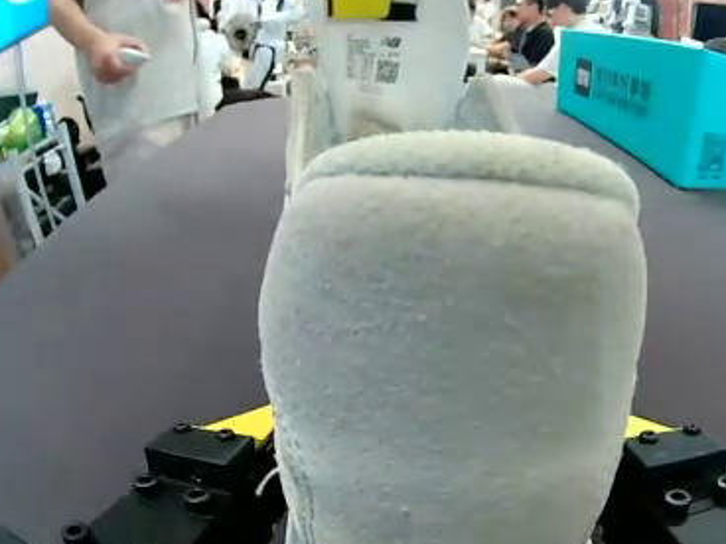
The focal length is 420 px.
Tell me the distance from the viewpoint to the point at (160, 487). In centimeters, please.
7.2
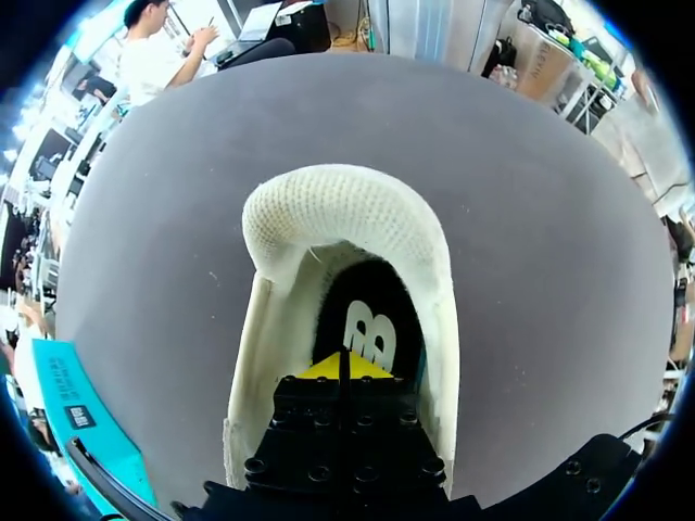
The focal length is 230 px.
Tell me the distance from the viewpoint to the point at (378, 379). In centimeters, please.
8.1
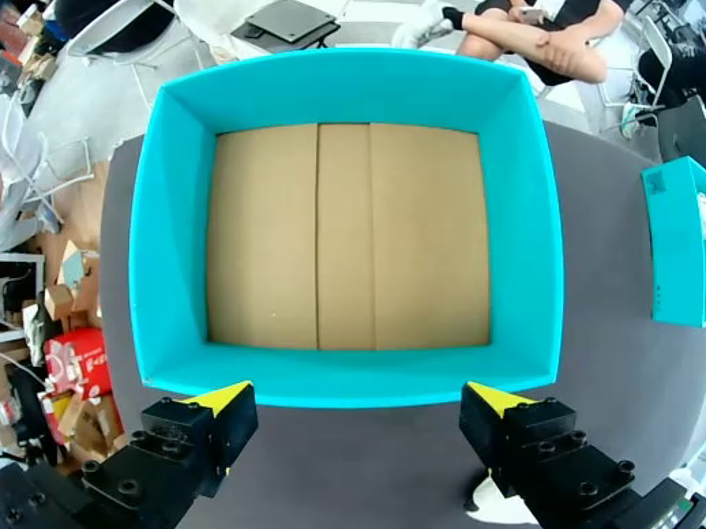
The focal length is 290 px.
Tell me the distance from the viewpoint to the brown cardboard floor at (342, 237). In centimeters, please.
33.5
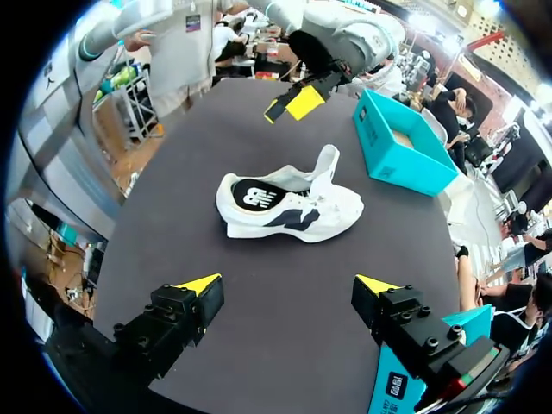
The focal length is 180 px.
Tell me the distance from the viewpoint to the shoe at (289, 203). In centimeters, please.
27.2
